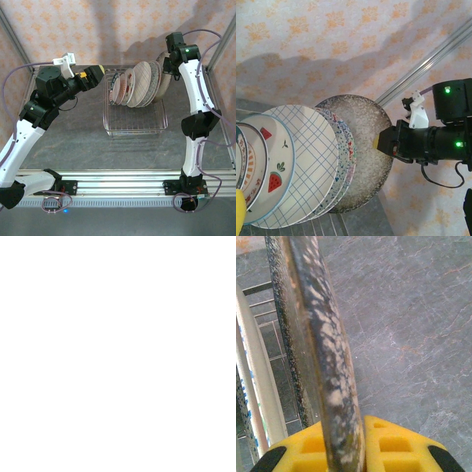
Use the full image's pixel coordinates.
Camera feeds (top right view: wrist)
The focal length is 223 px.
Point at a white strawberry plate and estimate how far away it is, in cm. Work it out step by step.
Pixel: (271, 173)
Edges: (267, 116), (270, 213)
Apparent size = √((270 - 267)² + (213 - 116)²) = 97 px
Real size ≈ 18.1 cm
Depth = focal length × real size / apparent size = 223 × 18.1 / 97 = 41.6 cm
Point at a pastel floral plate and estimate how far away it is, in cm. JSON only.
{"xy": [349, 151], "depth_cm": 46.4}
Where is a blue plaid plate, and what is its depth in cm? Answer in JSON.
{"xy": [311, 162], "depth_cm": 44.3}
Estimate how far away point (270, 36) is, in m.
0.533
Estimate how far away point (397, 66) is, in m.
0.812
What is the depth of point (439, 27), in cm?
71.7
